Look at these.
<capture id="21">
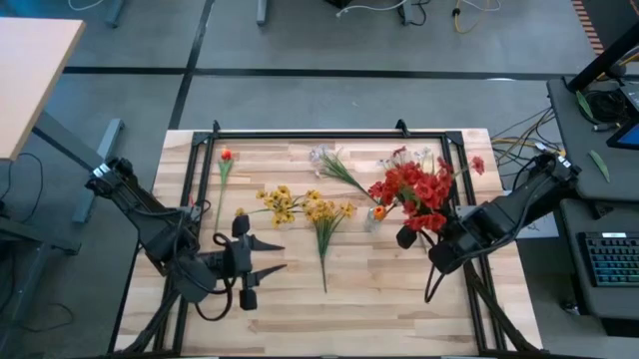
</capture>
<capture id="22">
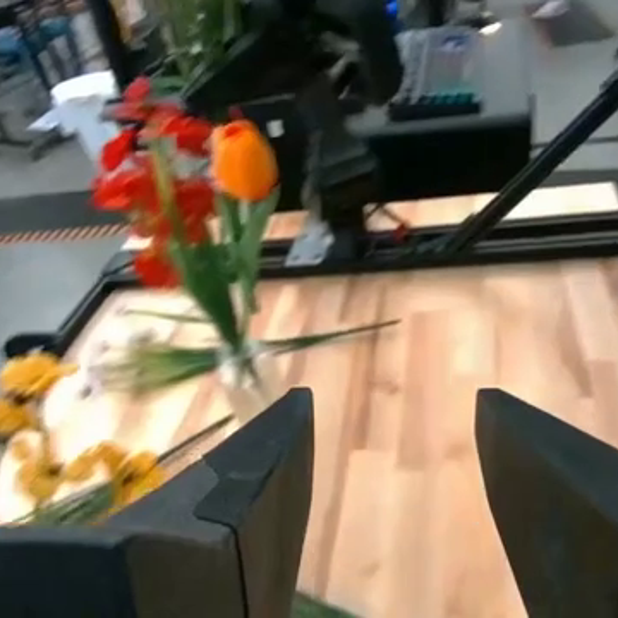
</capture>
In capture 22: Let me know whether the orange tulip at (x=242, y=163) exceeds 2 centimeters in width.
yep
